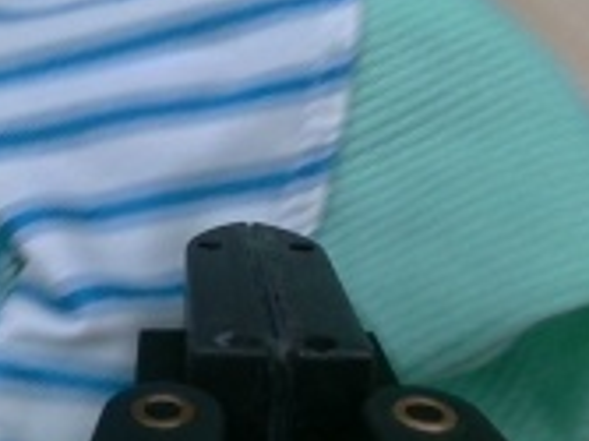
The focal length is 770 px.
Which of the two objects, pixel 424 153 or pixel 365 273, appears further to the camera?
pixel 424 153

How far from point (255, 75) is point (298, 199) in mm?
30

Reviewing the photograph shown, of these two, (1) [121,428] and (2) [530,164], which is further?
(2) [530,164]

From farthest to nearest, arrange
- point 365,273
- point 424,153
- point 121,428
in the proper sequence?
1. point 424,153
2. point 365,273
3. point 121,428

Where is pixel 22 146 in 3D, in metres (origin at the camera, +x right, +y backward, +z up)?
(-0.042, -0.114, 0.011)

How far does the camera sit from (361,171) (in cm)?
11.3

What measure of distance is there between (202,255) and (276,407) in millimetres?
23

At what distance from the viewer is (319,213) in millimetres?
101

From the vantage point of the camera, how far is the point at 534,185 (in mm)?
112

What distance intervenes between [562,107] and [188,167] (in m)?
0.06

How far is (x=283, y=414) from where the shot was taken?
0.07 m

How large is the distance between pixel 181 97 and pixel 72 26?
0.95 inches

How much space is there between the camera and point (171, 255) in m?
0.10

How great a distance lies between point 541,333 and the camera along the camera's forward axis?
0.329ft

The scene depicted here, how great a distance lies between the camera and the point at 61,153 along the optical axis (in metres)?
0.12

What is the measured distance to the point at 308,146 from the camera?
11.0 cm

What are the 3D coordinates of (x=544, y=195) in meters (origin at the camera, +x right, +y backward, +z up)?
(0.032, -0.106, 0.003)

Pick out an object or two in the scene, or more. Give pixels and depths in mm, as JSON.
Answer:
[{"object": "green fold beneath", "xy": [474, 192], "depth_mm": 106}]
